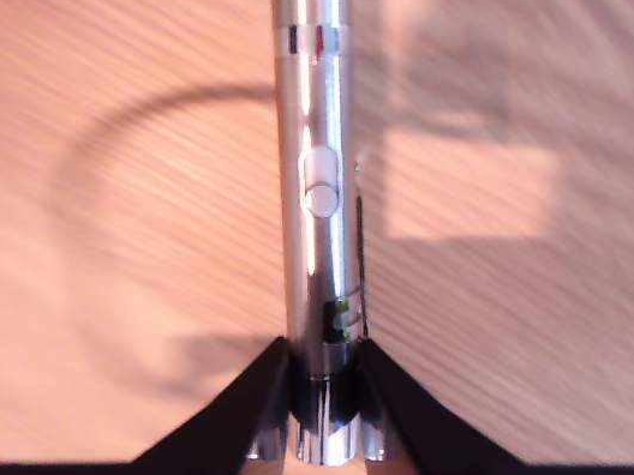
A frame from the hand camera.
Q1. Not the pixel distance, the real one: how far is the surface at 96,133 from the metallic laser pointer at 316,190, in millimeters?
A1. 67

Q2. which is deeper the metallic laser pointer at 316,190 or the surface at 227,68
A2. surface at 227,68

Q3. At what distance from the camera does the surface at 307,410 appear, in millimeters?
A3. 120

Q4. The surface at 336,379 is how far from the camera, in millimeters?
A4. 119

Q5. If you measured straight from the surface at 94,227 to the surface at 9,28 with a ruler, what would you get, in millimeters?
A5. 54

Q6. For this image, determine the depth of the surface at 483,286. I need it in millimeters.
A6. 145

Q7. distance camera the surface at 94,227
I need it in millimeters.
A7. 150

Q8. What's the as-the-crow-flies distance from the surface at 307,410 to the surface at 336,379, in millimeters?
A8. 9

